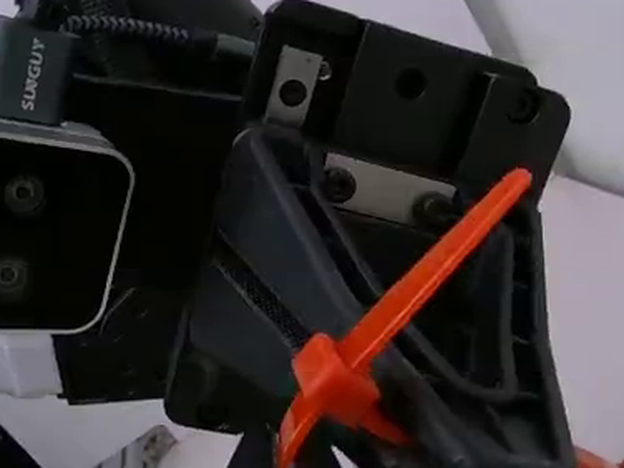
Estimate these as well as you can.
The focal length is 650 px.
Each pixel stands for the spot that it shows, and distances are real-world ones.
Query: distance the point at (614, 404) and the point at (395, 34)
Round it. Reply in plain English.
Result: The Euclidean distance from the point at (614, 404) to the point at (395, 34) measures 19 inches.
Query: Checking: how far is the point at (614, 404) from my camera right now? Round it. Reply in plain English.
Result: Relative to the camera, the point at (614, 404) sits at a depth of 21 inches.
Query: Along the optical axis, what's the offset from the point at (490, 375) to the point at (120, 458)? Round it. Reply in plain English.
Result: The point at (120, 458) sits deeper in the scene than the point at (490, 375), by 29 inches.
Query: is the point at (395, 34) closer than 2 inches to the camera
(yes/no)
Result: No.
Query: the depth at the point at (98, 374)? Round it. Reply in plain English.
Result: In this image, the depth of the point at (98, 374) is roughly 9 inches.
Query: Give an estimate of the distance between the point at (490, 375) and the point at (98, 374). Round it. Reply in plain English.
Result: The actual distance between the point at (490, 375) and the point at (98, 374) is close to 7 inches.
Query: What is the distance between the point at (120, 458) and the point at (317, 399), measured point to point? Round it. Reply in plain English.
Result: The straight-line distance between the point at (120, 458) and the point at (317, 399) is 33 inches.
